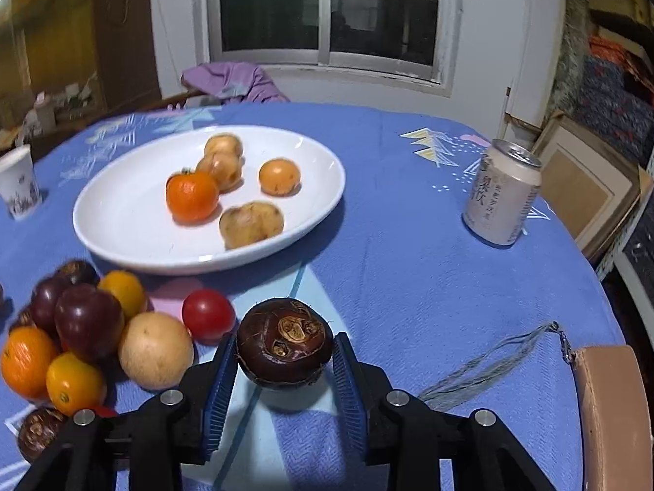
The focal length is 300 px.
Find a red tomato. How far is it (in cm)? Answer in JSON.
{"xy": [206, 311], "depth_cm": 16.3}
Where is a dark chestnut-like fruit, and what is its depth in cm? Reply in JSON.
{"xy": [285, 340], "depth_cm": 11.3}
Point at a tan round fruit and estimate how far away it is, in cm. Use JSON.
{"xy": [155, 349], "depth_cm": 14.1}
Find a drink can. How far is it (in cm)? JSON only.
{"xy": [508, 179], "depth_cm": 19.6}
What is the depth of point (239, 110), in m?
0.496
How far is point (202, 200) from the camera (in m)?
0.233
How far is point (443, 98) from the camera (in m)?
1.058
